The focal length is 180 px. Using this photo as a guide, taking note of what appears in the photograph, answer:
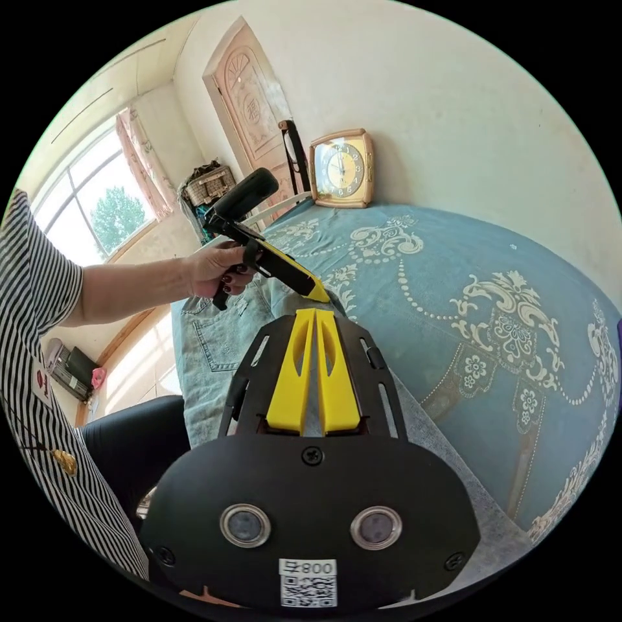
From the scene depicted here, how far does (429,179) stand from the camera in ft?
1.483

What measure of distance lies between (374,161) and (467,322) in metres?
0.711

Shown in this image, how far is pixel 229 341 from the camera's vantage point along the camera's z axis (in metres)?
0.338

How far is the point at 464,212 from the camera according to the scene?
1.417 feet

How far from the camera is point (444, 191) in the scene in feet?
1.445

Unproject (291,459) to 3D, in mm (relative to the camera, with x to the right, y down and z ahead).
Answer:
(-7, 42, 43)

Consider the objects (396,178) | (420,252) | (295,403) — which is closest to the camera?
(295,403)

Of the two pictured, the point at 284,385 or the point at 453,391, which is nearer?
the point at 284,385

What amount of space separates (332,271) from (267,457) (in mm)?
413

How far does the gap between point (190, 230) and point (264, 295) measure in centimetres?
263.8

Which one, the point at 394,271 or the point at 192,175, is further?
the point at 192,175

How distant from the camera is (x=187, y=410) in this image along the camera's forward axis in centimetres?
22.6

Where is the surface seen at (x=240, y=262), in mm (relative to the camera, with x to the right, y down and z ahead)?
(-91, -65, 207)

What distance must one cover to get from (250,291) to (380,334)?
304 millimetres

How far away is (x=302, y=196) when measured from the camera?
2.715 feet

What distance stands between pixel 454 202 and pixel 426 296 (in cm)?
47.3

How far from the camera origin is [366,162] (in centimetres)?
53.9

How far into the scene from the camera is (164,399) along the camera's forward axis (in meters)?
0.274

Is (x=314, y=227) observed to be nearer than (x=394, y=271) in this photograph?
No

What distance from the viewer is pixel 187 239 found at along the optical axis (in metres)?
2.118

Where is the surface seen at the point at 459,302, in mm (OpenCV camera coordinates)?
(259, -23, 262)

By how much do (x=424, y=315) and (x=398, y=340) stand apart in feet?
0.226

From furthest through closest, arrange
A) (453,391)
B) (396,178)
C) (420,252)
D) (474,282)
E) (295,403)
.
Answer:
(396,178), (420,252), (474,282), (453,391), (295,403)
